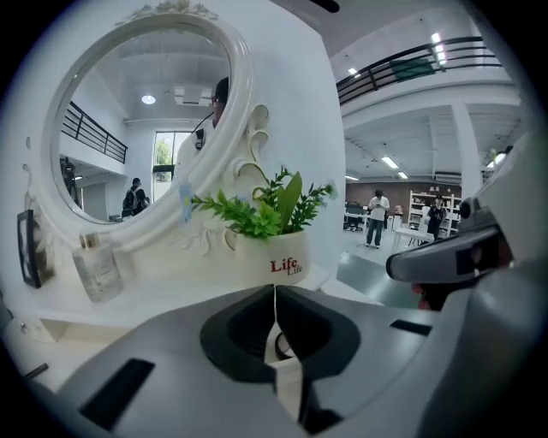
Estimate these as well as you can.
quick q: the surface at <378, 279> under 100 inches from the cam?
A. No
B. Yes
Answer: B. Yes
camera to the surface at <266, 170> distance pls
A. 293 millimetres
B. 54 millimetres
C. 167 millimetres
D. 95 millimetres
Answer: A. 293 millimetres
